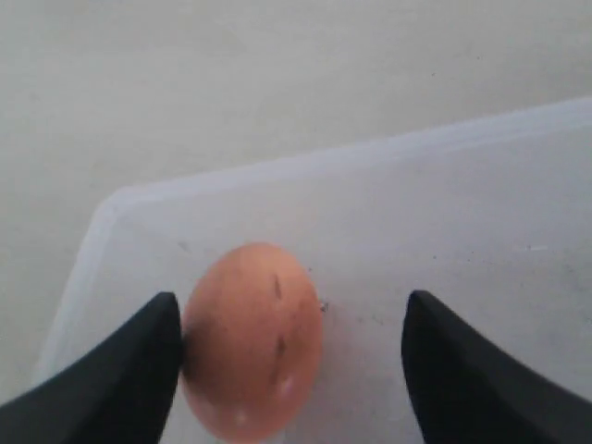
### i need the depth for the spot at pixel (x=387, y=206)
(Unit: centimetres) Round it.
around 18 cm

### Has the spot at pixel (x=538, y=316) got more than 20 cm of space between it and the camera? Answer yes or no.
no

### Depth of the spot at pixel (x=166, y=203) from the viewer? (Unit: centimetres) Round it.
around 23 cm

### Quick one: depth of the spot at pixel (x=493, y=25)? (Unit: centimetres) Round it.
around 21 cm

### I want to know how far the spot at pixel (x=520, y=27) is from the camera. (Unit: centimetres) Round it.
around 20 cm

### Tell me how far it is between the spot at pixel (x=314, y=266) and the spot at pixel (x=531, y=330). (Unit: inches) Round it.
around 3 in

